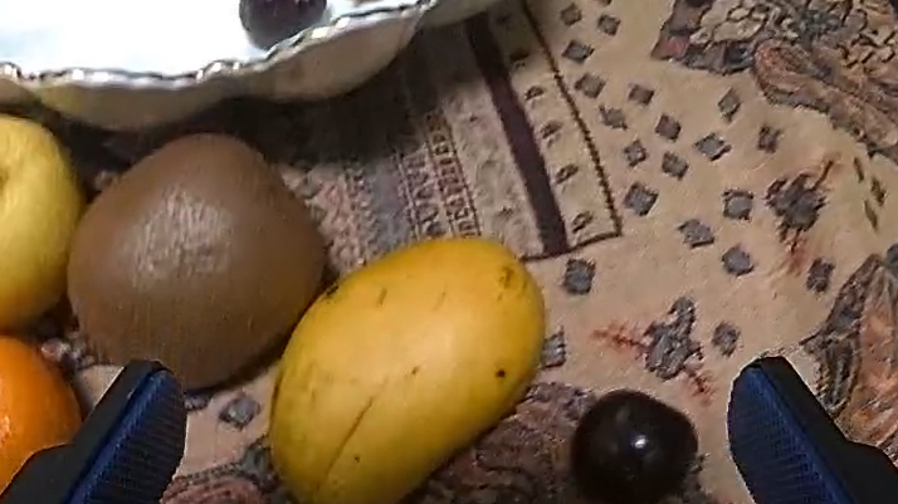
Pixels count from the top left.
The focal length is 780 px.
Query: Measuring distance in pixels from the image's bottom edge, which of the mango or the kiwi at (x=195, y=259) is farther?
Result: the kiwi
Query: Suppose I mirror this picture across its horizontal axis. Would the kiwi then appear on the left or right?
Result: left
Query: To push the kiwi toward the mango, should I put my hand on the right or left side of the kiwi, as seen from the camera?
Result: left
